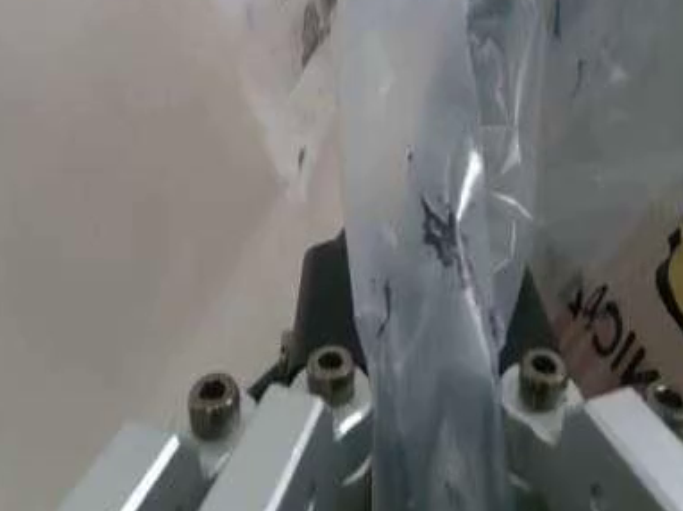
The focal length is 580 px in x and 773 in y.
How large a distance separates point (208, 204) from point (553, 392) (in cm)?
42.9

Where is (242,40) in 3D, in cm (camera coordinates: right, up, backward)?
(-6.2, 10.3, -37.0)

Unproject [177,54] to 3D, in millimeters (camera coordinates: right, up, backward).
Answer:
(-119, 111, -428)

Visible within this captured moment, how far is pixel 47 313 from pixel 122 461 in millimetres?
440

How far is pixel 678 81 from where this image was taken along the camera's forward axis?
0.510 ft

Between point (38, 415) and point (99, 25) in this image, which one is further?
point (38, 415)

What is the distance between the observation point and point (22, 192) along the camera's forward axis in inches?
16.47

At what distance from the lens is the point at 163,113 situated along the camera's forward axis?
44.1 centimetres

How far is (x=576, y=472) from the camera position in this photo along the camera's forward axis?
0.08 metres

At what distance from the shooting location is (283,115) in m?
0.42

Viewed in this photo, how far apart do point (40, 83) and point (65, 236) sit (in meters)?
0.09

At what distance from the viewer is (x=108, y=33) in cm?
40.0

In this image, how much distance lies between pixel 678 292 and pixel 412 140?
0.14m

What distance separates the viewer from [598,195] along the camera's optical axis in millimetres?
170

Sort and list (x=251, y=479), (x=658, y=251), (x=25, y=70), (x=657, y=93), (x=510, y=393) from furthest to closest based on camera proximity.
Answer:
1. (x=25, y=70)
2. (x=658, y=251)
3. (x=657, y=93)
4. (x=510, y=393)
5. (x=251, y=479)

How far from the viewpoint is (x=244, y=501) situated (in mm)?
69

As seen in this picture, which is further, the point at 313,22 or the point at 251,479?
the point at 313,22

